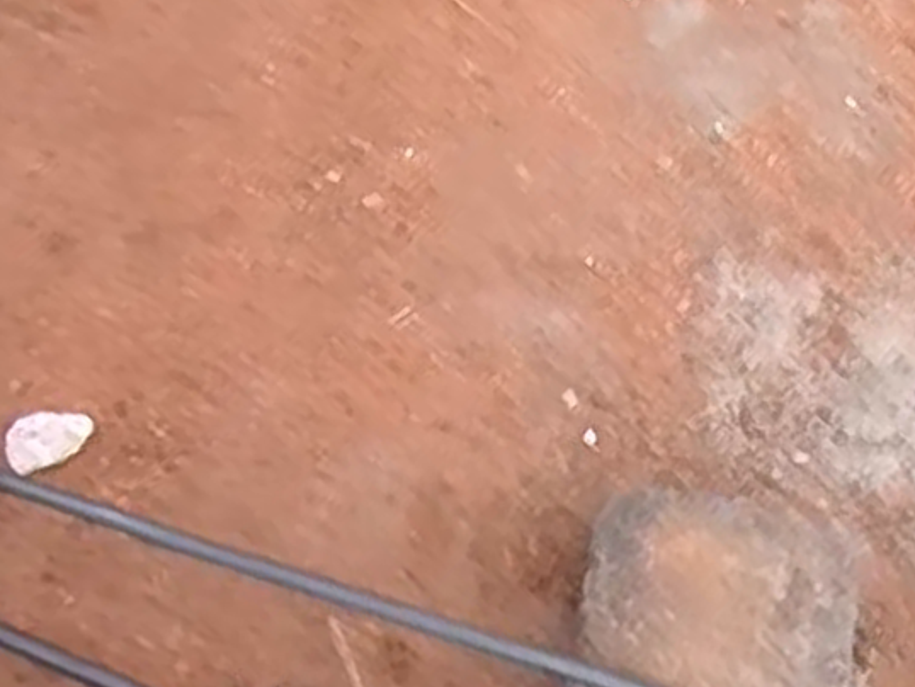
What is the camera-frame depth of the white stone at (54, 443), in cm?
53.2
